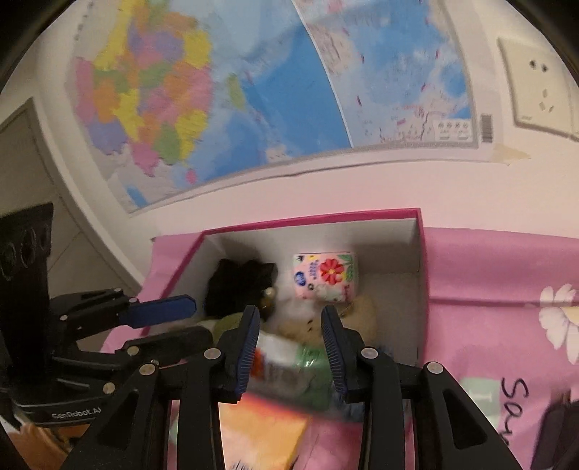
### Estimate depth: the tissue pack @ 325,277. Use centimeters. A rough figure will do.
24 cm

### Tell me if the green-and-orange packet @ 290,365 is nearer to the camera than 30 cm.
yes

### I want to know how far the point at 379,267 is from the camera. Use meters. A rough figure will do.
0.24 m

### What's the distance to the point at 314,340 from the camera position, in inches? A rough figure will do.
8 in

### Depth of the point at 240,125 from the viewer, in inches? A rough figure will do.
9 in

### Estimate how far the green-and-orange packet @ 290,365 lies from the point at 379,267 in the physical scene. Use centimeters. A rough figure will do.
14 cm

